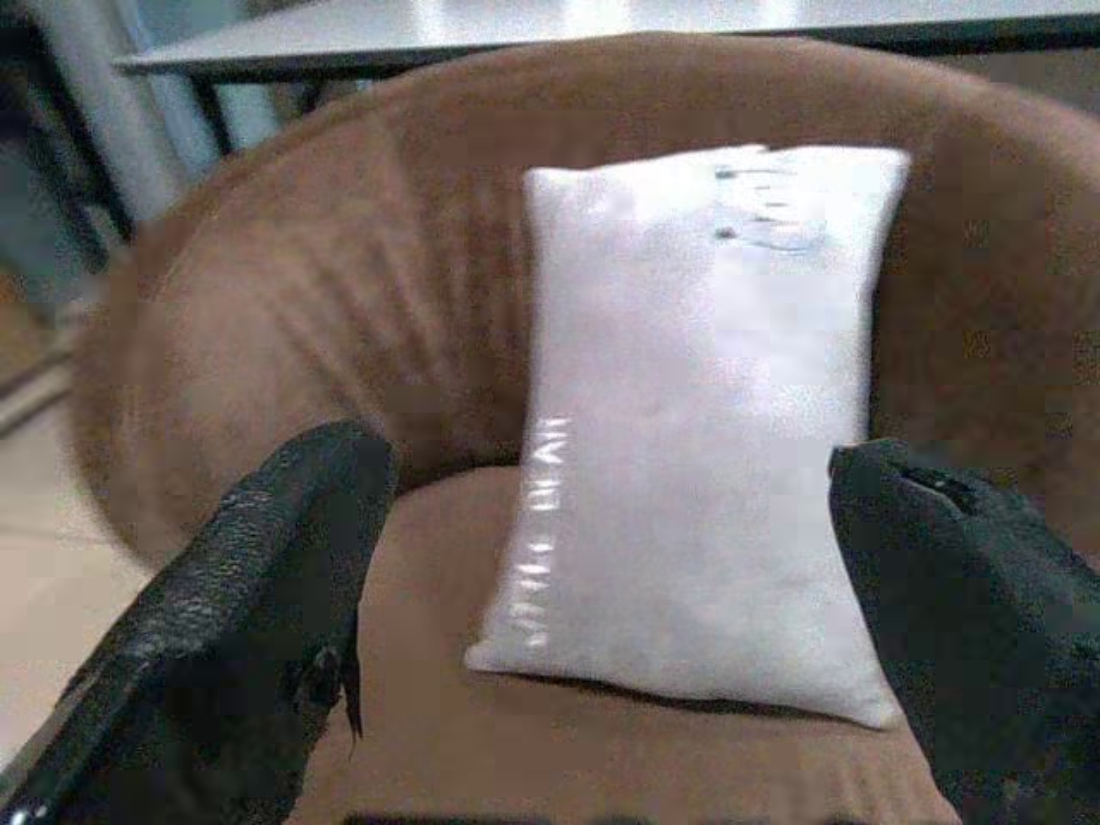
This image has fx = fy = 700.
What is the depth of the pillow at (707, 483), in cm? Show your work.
Real span ≈ 38.0 cm
Edge pixels: (679, 699), (751, 148)
Span in pixels = √((751 - 679)² + (699 - 148)²) = 556 px
Depth = focal length × real span / span in pixels = 700 × 38.0 / 556 = 47.8 cm
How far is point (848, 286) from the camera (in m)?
0.459
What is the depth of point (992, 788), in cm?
6.7
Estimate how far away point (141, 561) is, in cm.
56.6
